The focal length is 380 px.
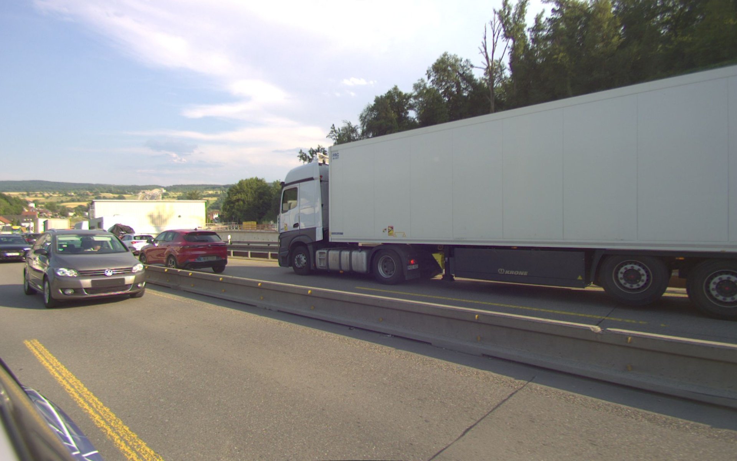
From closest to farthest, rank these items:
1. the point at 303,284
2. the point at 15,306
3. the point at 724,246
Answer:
1. the point at 724,246
2. the point at 15,306
3. the point at 303,284

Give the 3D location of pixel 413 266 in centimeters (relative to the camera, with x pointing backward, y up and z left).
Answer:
(-1020, -98, -137)

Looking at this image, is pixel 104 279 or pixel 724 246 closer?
pixel 724 246

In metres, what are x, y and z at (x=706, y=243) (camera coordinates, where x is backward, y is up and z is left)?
(-6.21, -0.23, -5.56)

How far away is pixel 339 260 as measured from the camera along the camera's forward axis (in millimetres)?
11517

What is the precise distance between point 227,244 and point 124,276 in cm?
435

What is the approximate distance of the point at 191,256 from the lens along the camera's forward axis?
12242 millimetres

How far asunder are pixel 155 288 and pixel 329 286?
464 cm

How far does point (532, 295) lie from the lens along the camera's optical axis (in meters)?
8.27

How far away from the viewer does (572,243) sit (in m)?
7.47

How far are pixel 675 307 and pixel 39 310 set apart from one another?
38.4 feet

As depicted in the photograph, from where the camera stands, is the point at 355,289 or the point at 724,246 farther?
the point at 355,289

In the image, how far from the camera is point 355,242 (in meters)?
11.1

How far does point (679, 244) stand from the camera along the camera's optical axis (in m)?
6.41

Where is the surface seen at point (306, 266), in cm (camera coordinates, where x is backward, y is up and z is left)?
(-1271, -118, 188)

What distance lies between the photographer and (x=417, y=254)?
10279 mm

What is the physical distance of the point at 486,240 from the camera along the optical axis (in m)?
8.58

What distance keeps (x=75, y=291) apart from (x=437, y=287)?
807cm

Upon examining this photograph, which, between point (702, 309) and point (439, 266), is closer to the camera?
point (702, 309)

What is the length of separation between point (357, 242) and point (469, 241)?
11.2ft

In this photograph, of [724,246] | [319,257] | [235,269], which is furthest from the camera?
[235,269]

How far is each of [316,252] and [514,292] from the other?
6224mm

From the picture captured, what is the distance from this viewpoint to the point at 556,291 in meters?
8.05
